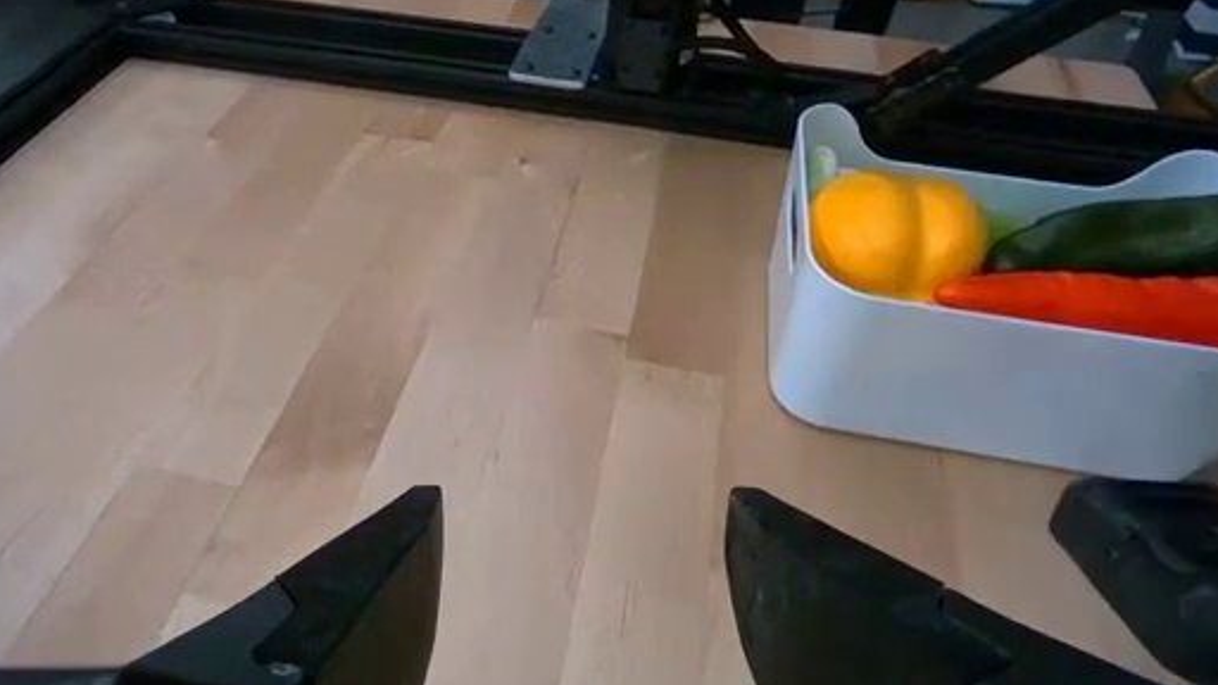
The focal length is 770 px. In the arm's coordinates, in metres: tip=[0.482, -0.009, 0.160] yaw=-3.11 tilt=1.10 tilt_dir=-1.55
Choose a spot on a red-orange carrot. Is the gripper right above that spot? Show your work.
Red-orange carrot: pixel (1116, 310)
Going straight down, the gripper lands: below the picture
Offset right in the picture ≈ 0.202 m
Offset up in the picture ≈ 0.141 m
Picture right, in the arm's axes = (cos(yaw), sin(yaw)) = (cos(-3.11), sin(-3.11)) = (-1.000, -0.032)
Picture up, in the arm's axes = (-sin(yaw), cos(yaw)) = (0.032, -1.000)
Move = offset right × picture right + offset up × picture up = 0.202 × (-1.000, -0.032) + 0.141 × (0.032, -1.000) = (-0.197, -0.147) m
Goal = tip + move = (0.482, -0.009) + (-0.197, -0.147) = (0.285, -0.156) m
Distance to move = √((-0.197)² + (-0.147)²) = 0.246 m
Lined up (within 0.02 m)? 0.246 ≥ 0.02, so no
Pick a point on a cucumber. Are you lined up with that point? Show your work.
Cucumber: pixel (1154, 234)
Going straight down, the gripper lands: below the picture
Offset right in the picture ≈ 0.230 m
Offset up in the picture ≈ 0.174 m
Picture right, in the arm's axes = (cos(yaw), sin(yaw)) = (cos(-3.11), sin(-3.11)) = (-1.000, -0.032)
Picture up, in the arm's axes = (-sin(yaw), cos(yaw)) = (0.032, -1.000)
Move = offset right × picture right + offset up × picture up = 0.230 × (-1.000, -0.032) + 0.174 × (0.032, -1.000) = (-0.224, -0.181) m
Goal = tip + move = (0.482, -0.009) + (-0.224, -0.181) = (0.258, -0.190) m
Distance to move = √((-0.224)² + (-0.181)²) = 0.288 m
Lined up (within 0.02 m)? 0.288 ≥ 0.02, so no
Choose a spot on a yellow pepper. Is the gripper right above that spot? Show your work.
Yellow pepper: pixel (900, 229)
Going straight down, the gripper lands: below the picture
Offset right in the picture ≈ 0.134 m
Offset up in the picture ≈ 0.175 m
Picture right, in the arm's axes = (cos(yaw), sin(yaw)) = (cos(-3.11), sin(-3.11)) = (-1.000, -0.032)
Picture up, in the arm's axes = (-sin(yaw), cos(yaw)) = (0.032, -1.000)
Move = offset right × picture right + offset up × picture up = 0.134 × (-1.000, -0.032) + 0.175 × (0.032, -1.000) = (-0.128, -0.179) m
Goal = tip + move = (0.482, -0.009) + (-0.128, -0.179) = (0.354, -0.188) m
Distance to move = √((-0.128)² + (-0.179)²) = 0.220 m
Lined up (within 0.02 m)? 0.220 ≥ 0.02, so no
